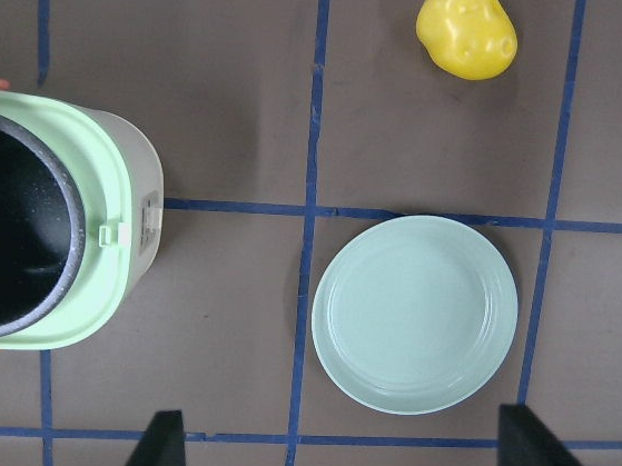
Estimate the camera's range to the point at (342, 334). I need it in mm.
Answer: The point at (342, 334) sits about 489 mm away.
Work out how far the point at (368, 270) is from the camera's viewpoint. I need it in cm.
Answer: Maybe 48.0 cm.
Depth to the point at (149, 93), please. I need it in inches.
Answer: About 17.4 in.
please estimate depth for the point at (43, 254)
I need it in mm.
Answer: It's 387 mm away.
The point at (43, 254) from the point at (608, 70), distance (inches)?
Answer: They're about 20.0 in apart.
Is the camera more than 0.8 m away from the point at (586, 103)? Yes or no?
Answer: no
